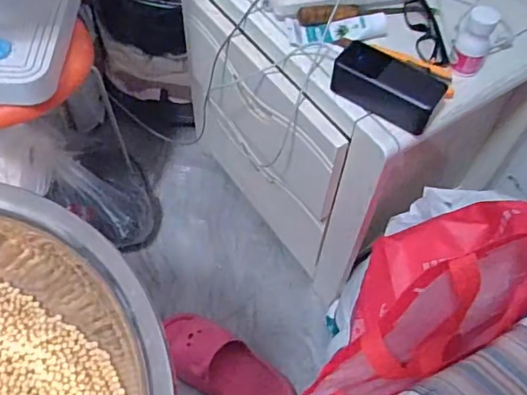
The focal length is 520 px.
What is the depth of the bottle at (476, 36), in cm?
67.8
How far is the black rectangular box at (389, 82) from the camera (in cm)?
64.1
